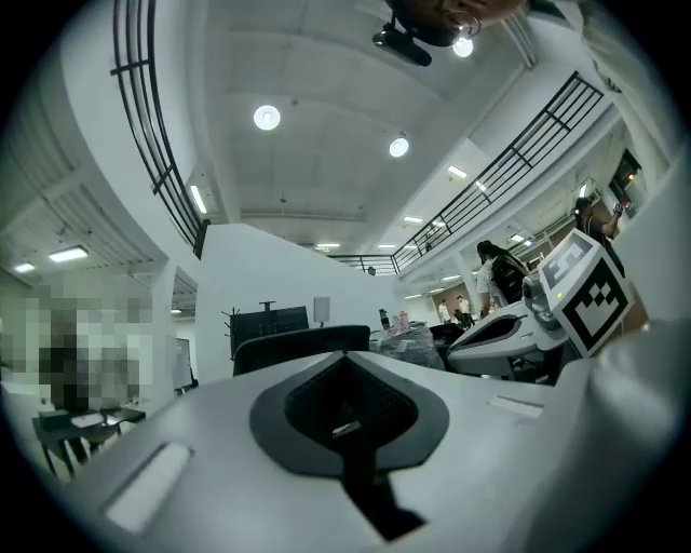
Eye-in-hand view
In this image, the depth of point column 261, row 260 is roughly 2.769 m.
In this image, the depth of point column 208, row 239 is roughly 2.526 m.
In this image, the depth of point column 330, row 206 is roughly 6.199 m.
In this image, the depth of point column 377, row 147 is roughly 4.185 m.
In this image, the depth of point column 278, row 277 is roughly 2.761 m.
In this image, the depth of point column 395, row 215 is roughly 6.989 m.
